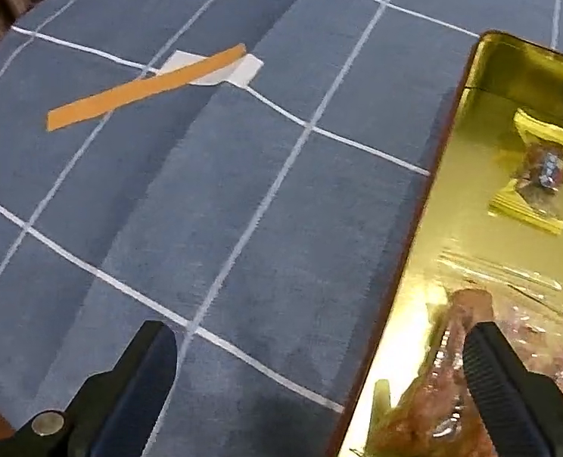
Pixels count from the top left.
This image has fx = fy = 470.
(1) What is the direct line distance between the point at (138, 310) and the point at (444, 235)? Answer in cm. Digits only.
Solution: 14.7
(2) So how far away from us is the point at (138, 310) in this picture? Answer in cm. Digits only.
Solution: 20.2
(3) depth from camera for the point at (32, 311)
Answer in cm. Digits only.
Solution: 21.4
(4) please estimate depth for the point at (544, 147)
Answer in cm. Digits only.
Solution: 20.8
(5) Is the distance from the camera to the point at (444, 235) smaller than the distance from the camera to the point at (1, 66)?
Solution: yes
(6) camera to the point at (429, 264) distance pls
Answer in cm. Digits only.
Solution: 19.8
(7) Find the real distance, not the image one, between the point at (1, 66) and the point at (429, 264). Answer in cm. Digits only.
Solution: 33.4
(8) Give me the range from the camera to the point at (78, 153). Answer in cm. Digits only.
Solution: 25.7
